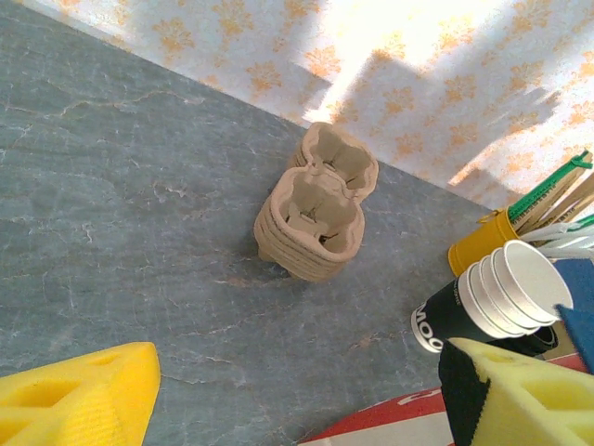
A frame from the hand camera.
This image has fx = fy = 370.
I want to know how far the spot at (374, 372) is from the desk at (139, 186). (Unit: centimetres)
34 cm

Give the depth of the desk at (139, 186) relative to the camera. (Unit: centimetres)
41 cm

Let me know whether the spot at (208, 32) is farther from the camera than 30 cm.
Yes

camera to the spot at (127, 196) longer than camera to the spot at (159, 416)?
Yes

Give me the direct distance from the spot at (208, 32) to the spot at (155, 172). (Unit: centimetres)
24 cm

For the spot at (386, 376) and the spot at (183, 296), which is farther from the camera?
The spot at (386, 376)

